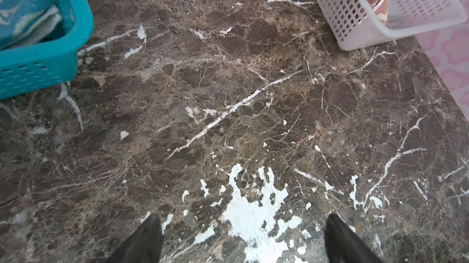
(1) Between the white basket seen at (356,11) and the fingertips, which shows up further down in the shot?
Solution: the fingertips
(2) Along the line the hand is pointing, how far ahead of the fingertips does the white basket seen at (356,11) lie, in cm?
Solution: 34.8cm
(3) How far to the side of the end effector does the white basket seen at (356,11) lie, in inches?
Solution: right: 8.4in
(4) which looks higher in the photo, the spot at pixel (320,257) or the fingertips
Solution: the fingertips
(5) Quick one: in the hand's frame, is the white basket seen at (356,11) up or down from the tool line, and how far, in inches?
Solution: up: 2.3in
